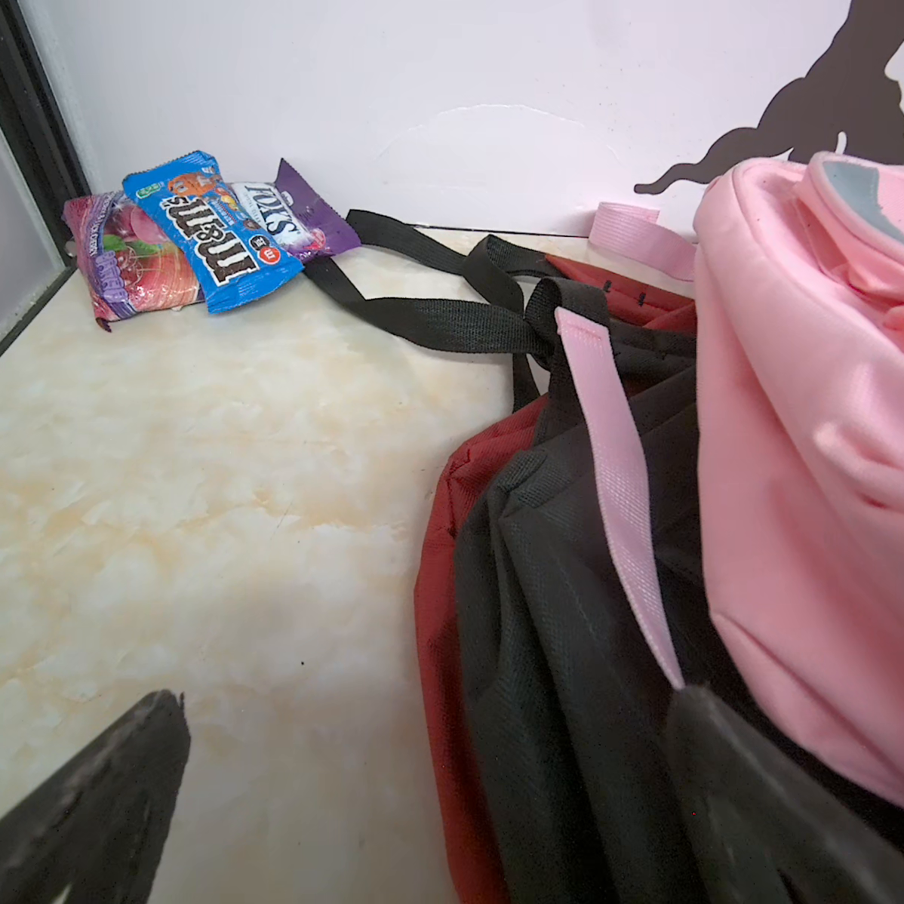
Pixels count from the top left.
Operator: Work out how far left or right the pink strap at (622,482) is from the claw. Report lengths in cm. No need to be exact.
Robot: 6 right
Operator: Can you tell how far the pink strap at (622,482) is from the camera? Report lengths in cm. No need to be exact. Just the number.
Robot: 15
